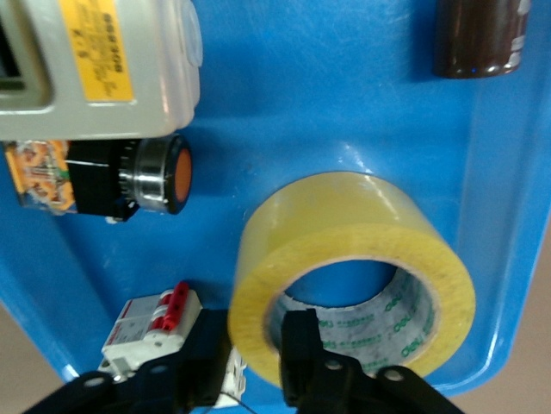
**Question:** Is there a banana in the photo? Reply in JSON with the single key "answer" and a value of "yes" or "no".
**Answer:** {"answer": "no"}

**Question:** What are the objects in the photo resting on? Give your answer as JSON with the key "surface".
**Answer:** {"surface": "blue tray"}

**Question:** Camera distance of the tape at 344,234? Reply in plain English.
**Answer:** 12.7 cm from the camera.

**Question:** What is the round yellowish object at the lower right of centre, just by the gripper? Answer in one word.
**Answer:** Tape

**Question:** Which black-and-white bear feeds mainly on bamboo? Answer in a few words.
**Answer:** The giant panda

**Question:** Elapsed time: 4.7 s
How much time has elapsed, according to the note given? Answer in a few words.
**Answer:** 4.7 seconds

